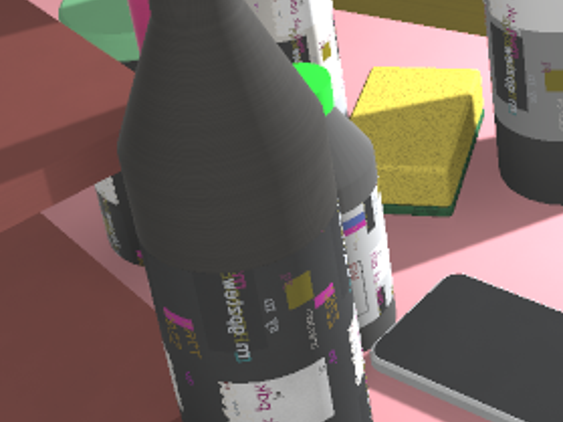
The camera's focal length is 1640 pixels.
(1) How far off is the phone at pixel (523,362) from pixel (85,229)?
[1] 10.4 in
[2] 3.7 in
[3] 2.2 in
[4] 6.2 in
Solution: 1
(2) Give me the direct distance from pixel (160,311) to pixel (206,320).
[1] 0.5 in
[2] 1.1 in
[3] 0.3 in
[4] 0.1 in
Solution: 2
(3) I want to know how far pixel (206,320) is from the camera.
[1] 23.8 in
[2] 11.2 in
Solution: 1
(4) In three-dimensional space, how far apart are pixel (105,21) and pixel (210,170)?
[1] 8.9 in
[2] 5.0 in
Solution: 1
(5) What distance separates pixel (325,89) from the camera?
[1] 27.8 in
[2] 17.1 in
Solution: 1
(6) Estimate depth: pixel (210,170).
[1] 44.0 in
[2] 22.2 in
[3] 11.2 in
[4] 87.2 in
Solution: 2
